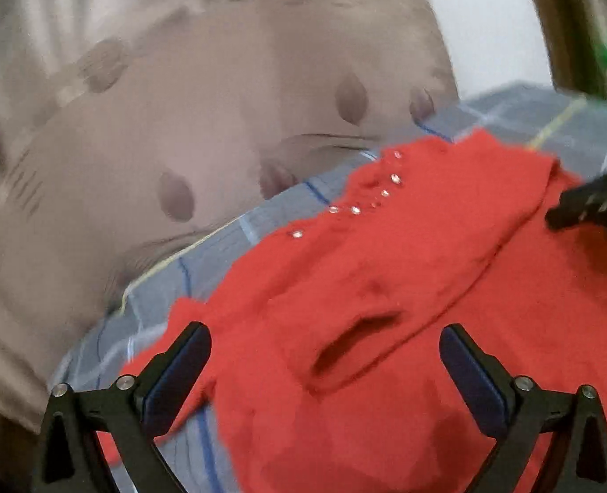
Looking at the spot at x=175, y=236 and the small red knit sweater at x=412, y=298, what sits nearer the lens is the small red knit sweater at x=412, y=298.
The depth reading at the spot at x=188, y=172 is 35 cm.
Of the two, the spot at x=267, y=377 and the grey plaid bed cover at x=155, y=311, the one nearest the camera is the spot at x=267, y=377.
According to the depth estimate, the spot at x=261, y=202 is 41 cm from the camera.
